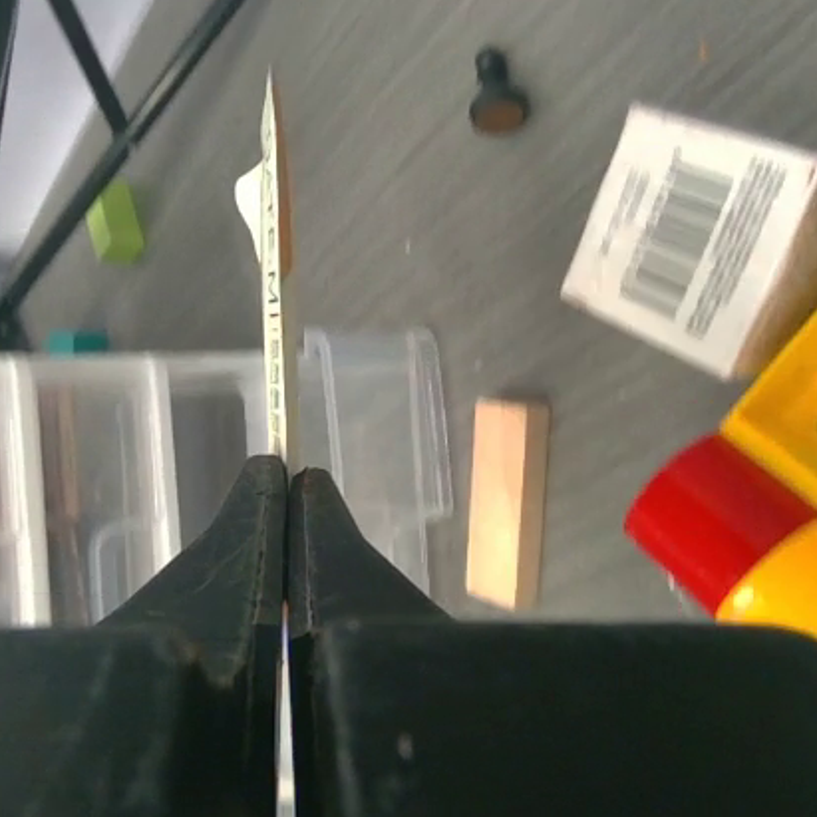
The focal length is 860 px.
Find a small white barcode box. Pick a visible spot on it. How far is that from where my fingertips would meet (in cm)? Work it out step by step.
Where the fingertips would meet: at (288, 487), depth ≈ 14.9 cm
Small white barcode box: at (734, 221), depth ≈ 21.3 cm
Forward = object depth - fingertip depth = 21.3 - 14.9 = 6.4 cm
Right of the fingertips ≈ 11.0 cm
Down from the fingertips ≈ -5.8 cm
Straight-line distance = √(forward² + right² + down²) = √(6.4² + 11.0² + (-5.8)²) = 14.0 cm
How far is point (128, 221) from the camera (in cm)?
55.8
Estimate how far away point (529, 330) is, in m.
0.321
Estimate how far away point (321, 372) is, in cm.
31.9
